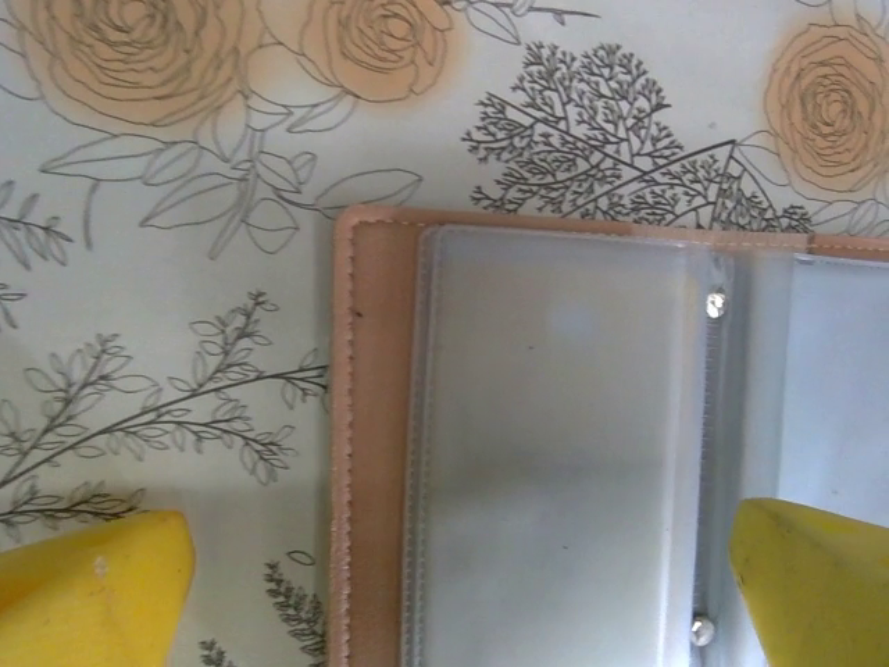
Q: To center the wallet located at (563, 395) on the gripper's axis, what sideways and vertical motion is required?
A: right by 0.020 meters, then up by 0.016 meters
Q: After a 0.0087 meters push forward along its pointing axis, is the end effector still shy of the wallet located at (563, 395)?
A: yes
